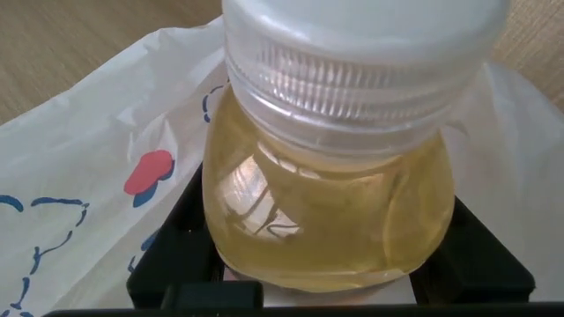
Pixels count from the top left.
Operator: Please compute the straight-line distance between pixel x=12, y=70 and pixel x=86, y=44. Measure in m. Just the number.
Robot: 0.061
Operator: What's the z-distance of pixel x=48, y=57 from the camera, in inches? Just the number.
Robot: 9.8
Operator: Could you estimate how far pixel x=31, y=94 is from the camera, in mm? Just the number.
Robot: 228
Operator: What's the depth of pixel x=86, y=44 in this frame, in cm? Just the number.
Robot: 26.1
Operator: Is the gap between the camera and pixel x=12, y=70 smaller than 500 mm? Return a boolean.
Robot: True
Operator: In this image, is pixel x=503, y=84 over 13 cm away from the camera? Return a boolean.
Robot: True
